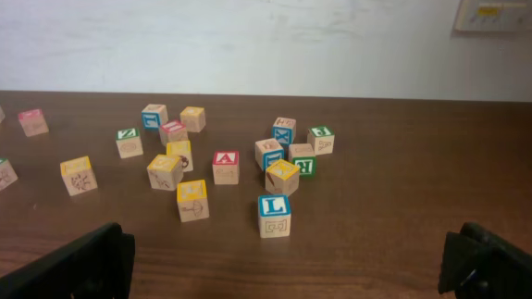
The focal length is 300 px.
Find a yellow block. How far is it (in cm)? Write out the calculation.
Location: (191, 191)
Edge pixels: (177, 193), (205, 188)
Size in the image = sqrt((205 - 177)^2 + (193 - 188)^2) = 28 px
True size: about 3.0 cm
Distance from the camera = focal length * true size / size in the image = 300 * 3.0 / 28 = 32.1 cm
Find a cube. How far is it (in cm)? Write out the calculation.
Location: (273, 205)
Edge pixels: (274, 196), (275, 236)
Size in the image = sqrt((275 - 274)^2 + (236 - 196)^2) = 40 px
True size: about 4.1 cm
Distance from the camera = focal length * true size / size in the image = 300 * 4.1 / 40 = 30.8 cm
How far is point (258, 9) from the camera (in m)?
0.558
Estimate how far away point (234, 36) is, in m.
0.582
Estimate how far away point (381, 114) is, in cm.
56.3
